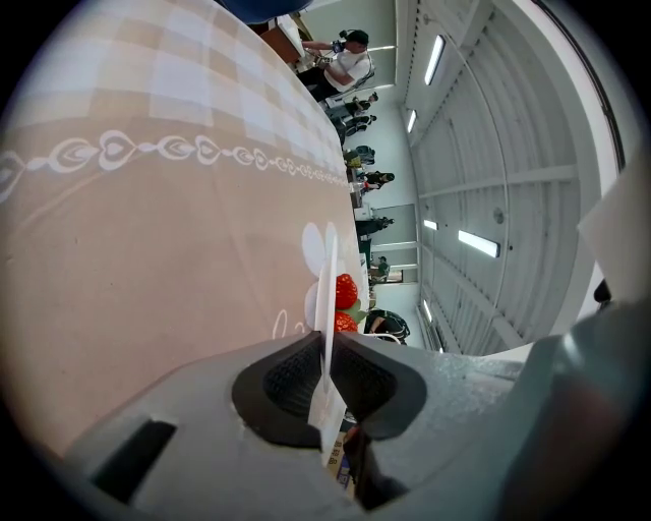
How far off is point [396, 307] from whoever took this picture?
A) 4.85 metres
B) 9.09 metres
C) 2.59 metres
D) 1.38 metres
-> A
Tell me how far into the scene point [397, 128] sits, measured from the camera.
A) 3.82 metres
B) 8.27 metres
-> A
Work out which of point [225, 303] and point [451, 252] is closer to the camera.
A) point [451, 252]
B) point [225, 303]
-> B
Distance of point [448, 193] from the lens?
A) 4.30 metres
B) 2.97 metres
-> B
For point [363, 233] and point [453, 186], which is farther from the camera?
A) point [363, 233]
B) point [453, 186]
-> A
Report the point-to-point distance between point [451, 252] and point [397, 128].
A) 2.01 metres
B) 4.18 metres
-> B
